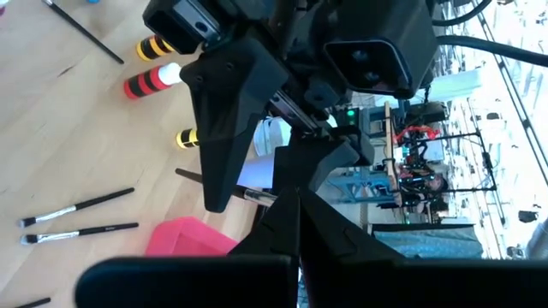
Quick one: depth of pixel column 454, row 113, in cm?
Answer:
386.3 centimetres
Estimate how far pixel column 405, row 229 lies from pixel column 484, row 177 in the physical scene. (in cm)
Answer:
142.4 centimetres
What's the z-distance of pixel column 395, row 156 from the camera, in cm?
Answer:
343.0 centimetres
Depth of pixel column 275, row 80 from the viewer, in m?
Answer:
0.141 metres
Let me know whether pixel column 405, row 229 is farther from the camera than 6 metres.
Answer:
no
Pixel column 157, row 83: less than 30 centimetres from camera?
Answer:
no
